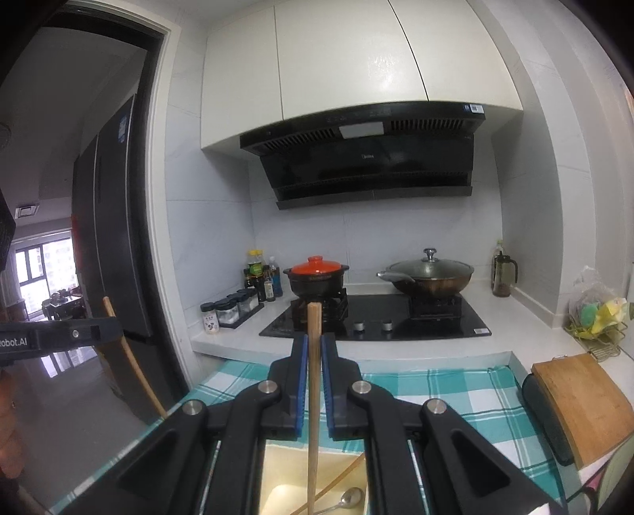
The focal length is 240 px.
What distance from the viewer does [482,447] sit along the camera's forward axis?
43 mm

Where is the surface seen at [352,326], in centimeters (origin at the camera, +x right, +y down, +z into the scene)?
(13.0, 17.3, 78.9)

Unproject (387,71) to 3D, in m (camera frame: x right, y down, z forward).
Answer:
(0.249, -0.674, 0.570)

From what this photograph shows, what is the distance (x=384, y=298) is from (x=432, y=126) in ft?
2.386

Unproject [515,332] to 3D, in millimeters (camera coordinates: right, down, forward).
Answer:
(615, 179, 532)

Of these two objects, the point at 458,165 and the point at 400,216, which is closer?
the point at 458,165

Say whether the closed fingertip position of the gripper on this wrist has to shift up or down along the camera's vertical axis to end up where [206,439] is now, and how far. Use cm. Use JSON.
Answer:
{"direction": "down", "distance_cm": 1.9}

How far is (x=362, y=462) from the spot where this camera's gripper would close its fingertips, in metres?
0.231

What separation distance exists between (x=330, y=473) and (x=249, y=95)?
3.625ft

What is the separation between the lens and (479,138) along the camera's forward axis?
815mm

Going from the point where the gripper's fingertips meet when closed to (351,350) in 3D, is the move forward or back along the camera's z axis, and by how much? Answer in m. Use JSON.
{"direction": "forward", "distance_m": 0.513}

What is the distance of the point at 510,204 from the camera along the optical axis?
29.85 inches

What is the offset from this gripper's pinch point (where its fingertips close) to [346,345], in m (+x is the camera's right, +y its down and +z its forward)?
(0.094, 0.169, 0.545)

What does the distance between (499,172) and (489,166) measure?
5.5cm

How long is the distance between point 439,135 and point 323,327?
2.727ft

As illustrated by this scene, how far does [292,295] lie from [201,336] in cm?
53.4

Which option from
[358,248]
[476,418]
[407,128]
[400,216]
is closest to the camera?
[476,418]

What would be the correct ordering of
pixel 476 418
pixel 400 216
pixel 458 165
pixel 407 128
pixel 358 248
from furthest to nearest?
1. pixel 358 248
2. pixel 400 216
3. pixel 458 165
4. pixel 407 128
5. pixel 476 418

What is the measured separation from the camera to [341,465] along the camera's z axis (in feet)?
0.816

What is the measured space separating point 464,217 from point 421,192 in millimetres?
247

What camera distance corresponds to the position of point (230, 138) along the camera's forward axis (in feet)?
2.647

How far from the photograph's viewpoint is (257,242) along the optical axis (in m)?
1.268

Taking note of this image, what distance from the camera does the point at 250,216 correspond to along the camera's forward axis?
48.12 inches

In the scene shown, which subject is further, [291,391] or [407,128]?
[407,128]

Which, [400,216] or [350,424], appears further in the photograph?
[400,216]

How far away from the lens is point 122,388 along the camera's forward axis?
1.130m

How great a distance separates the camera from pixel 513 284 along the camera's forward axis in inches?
30.44
